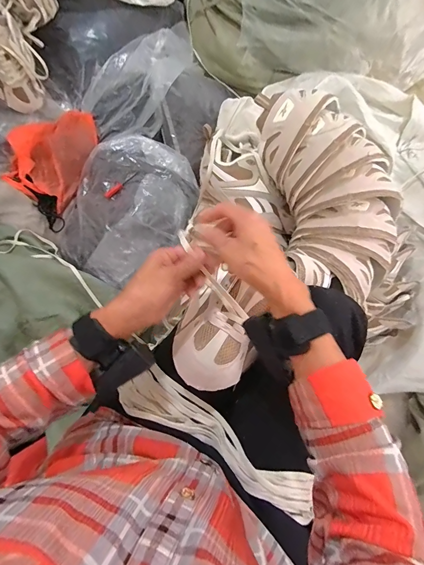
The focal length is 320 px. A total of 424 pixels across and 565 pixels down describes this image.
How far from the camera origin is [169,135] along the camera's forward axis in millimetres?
842

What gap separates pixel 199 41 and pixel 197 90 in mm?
212

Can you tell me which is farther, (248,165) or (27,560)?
(248,165)

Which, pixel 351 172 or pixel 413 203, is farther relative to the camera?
pixel 413 203

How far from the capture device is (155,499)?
0.248 metres

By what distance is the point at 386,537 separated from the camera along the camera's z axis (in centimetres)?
21.2

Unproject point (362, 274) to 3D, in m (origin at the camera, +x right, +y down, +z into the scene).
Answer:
(0.237, -0.013, 0.497)

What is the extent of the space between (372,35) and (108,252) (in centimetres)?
82.7

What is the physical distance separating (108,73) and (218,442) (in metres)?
0.935

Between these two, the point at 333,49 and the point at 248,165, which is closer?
the point at 248,165

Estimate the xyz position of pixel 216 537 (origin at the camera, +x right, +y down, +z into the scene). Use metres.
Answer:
(0.003, 0.181, 0.224)

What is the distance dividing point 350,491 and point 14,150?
0.954 metres

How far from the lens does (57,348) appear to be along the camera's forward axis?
33.3 centimetres

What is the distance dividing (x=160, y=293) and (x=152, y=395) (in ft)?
0.530

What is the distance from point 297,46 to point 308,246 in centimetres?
65.1

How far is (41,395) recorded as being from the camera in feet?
1.088

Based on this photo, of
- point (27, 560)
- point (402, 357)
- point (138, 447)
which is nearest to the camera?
point (27, 560)

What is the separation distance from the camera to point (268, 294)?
0.293m

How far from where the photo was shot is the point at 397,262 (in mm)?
676

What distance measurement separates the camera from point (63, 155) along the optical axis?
0.797 metres

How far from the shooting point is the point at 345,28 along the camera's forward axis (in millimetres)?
786

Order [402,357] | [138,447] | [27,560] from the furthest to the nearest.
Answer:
[402,357]
[138,447]
[27,560]

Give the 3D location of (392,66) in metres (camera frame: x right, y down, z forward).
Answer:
(0.473, -0.567, 0.830)
